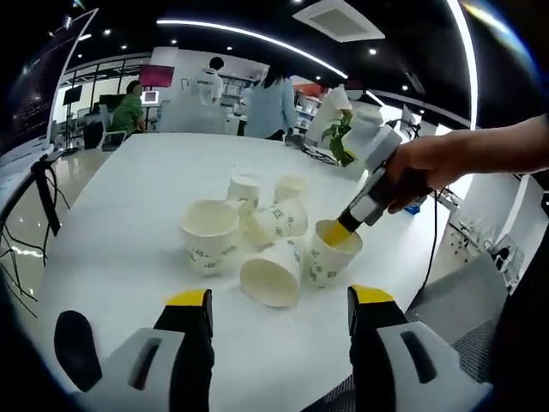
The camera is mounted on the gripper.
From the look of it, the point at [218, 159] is 0.6 m from the camera.
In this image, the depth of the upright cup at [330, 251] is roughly 0.2 m.
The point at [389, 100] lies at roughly 4.4 m from the camera.
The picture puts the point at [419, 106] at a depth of 3.4 m.
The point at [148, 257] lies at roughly 0.2 m from the camera.
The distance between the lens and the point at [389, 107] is 4.6 m.
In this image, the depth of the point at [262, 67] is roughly 4.4 m.
